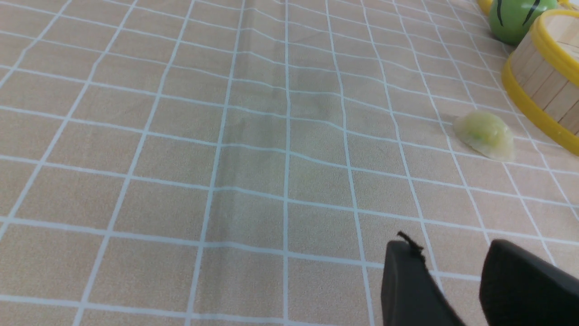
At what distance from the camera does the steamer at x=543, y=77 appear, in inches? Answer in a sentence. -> From where the picture was taken, the steamer at x=543, y=77 is about 16.0 inches away.
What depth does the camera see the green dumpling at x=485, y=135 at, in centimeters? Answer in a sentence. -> Seen from the camera, the green dumpling at x=485, y=135 lies at a depth of 35.2 centimeters.
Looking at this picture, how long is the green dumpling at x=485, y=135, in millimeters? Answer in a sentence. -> Measured along its longest side, the green dumpling at x=485, y=135 is about 55 millimeters.
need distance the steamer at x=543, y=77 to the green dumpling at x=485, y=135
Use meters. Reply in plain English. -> Straight-line distance, the steamer at x=543, y=77 to the green dumpling at x=485, y=135: 0.117 meters.
